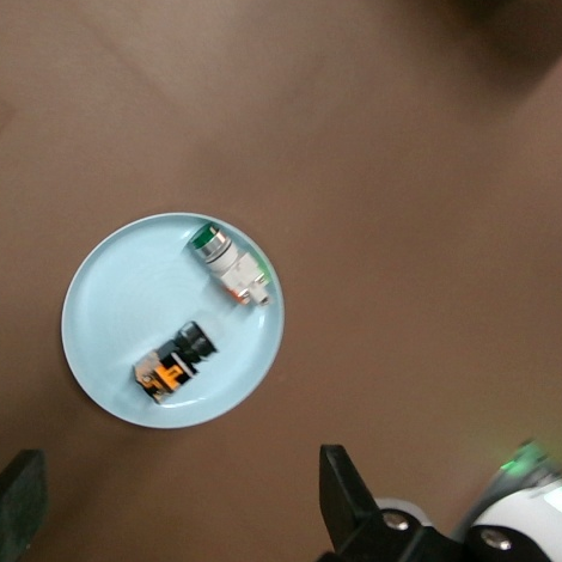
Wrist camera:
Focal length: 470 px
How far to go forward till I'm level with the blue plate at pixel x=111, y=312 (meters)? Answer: 0.220 meters
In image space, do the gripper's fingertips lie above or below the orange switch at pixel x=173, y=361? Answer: below
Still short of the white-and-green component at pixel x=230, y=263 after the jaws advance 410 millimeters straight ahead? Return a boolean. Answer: false
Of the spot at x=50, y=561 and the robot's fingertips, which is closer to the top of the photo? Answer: the robot's fingertips
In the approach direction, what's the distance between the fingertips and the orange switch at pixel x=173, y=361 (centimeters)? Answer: 20.8 centimeters
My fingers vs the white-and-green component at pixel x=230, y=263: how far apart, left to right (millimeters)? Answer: right 22 millimeters
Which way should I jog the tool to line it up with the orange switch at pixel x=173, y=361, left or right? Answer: left
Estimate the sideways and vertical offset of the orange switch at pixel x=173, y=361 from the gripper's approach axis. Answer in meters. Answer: left 0.023 meters, down 0.021 meters
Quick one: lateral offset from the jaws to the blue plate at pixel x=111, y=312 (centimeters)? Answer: left 7.6 centimeters
